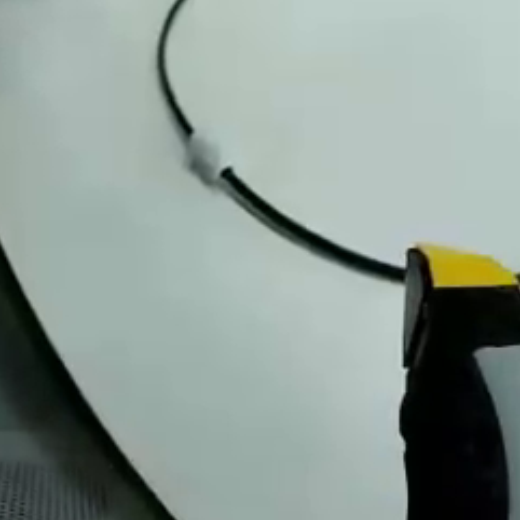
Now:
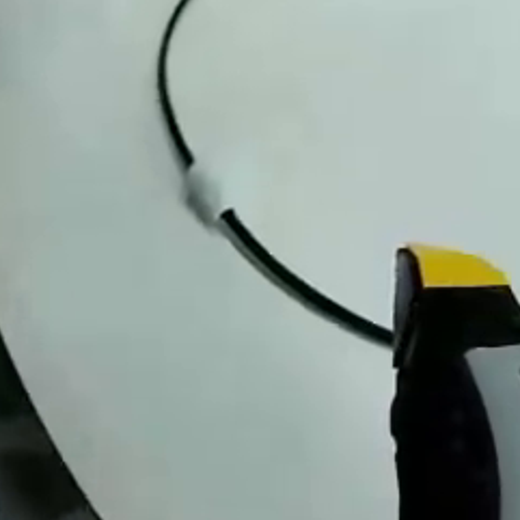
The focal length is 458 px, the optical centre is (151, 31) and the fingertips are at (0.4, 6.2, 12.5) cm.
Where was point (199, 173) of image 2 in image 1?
[200, 139]
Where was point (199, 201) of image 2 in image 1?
[201, 163]
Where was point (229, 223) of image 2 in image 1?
[231, 181]
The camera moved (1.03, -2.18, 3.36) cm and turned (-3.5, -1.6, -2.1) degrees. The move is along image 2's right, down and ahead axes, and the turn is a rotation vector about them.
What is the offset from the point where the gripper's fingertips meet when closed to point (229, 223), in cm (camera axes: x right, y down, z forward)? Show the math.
Same point in image 1: (231, 181)
Lens distortion: too large to triangulate
Estimated depth: about 21.0 cm
Right of the camera: about 3.9 cm
Down from the camera: about 9.5 cm
Offset = (right, down, depth) - fingertips = (3.9, 9.5, 21.0) - (0.4, 6.2, 12.5) = (3.5, 3.3, 8.5) cm
Would the fingertips close on that exact spot? no
